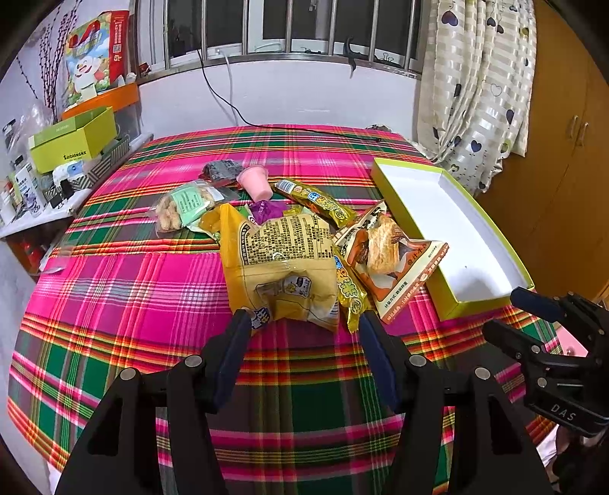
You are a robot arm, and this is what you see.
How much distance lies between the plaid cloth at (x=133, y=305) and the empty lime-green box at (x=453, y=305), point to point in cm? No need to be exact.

31

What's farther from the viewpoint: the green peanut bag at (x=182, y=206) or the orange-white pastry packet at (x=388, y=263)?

green peanut bag

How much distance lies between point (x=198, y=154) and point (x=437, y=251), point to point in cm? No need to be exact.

47

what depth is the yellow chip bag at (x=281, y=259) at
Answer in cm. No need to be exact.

15

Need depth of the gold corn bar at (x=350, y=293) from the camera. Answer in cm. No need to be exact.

19

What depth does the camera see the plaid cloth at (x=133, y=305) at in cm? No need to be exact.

19

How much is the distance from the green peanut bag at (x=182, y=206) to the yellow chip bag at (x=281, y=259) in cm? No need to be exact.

18

